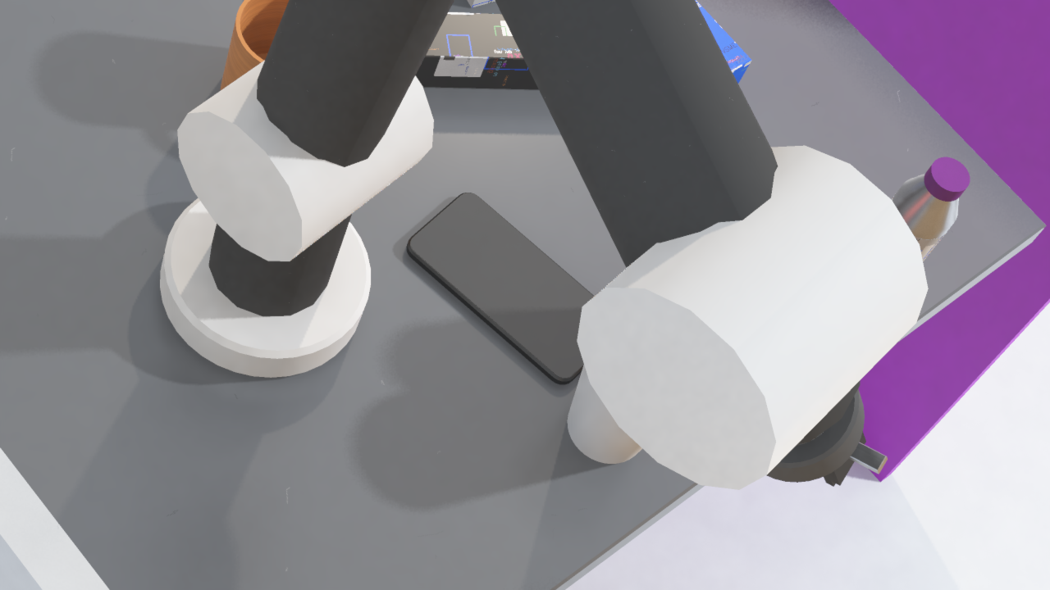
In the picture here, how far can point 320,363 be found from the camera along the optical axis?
143.7 cm

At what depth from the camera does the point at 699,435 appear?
3.015 ft

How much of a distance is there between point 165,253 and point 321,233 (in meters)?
0.183

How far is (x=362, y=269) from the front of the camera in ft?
4.763

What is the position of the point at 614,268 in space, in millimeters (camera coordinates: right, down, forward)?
(66, -20, 1549)

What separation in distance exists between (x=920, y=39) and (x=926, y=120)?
359mm

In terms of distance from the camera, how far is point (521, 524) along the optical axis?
1.423 metres

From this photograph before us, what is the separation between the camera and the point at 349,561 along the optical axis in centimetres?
137.7

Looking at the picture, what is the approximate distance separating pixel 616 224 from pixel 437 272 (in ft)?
1.863

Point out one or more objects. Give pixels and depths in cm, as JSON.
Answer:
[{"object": "phone", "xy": [505, 283], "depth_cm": 150.8}]

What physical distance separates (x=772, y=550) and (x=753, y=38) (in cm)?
82.2

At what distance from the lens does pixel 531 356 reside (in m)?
1.484

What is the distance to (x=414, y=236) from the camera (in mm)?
1509

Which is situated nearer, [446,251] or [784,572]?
[446,251]

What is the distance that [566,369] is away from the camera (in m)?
1.485

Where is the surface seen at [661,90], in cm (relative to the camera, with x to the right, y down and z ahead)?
(6.0, -9.0, 92.5)

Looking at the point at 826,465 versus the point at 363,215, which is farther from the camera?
the point at 363,215

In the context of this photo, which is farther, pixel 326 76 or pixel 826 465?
pixel 326 76
